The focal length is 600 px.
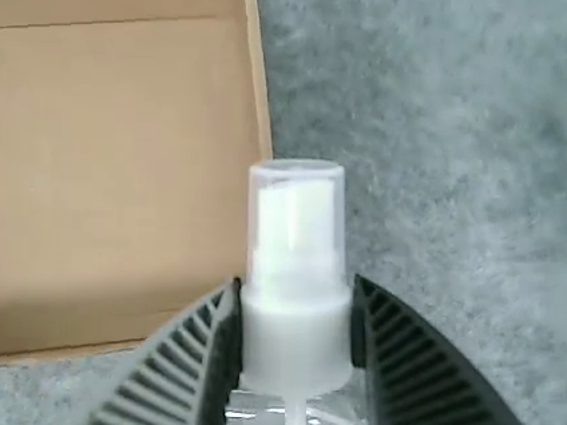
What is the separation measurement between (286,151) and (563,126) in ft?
0.489

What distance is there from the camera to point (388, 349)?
4.17 inches

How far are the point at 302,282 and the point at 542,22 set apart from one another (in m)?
0.276

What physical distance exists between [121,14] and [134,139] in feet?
0.207

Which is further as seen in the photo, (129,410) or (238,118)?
(238,118)

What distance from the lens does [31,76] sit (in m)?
0.315

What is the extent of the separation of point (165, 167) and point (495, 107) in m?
0.176

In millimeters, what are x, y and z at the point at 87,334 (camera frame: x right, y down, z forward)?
(-92, 58, 290)

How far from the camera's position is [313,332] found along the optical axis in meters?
0.122

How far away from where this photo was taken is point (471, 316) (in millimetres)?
294

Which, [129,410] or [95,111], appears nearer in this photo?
[129,410]

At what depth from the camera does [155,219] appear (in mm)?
302

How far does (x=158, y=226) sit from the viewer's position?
0.302m

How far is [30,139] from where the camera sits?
0.310 metres

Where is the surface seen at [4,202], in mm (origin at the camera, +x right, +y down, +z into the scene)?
(-135, -5, 304)

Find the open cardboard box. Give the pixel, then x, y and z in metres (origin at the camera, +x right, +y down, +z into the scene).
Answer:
(87, 138), at (-0.097, -0.037, 0.310)

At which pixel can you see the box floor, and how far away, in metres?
(59,190), 0.306 metres

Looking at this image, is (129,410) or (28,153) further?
(28,153)

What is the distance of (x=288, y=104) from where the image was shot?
317mm
